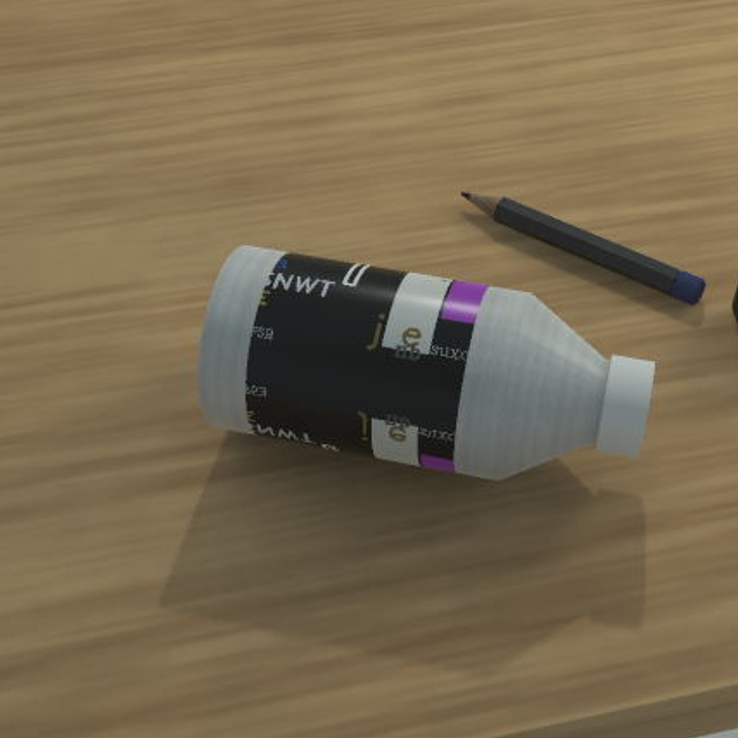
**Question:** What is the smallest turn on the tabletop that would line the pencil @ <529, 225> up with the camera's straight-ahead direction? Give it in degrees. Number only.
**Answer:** 54

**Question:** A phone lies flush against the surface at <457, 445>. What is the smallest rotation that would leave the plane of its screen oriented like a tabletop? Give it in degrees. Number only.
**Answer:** 82

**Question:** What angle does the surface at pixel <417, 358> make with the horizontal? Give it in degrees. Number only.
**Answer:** 33

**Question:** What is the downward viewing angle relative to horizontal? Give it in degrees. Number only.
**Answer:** 50

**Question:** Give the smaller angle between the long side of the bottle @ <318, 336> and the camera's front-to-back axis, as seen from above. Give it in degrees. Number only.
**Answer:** 73

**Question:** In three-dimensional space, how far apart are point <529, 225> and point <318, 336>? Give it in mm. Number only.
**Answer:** 130

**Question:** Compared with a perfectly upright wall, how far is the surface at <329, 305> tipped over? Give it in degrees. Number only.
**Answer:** 79

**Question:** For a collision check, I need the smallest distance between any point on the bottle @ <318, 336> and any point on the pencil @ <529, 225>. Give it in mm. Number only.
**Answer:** 62

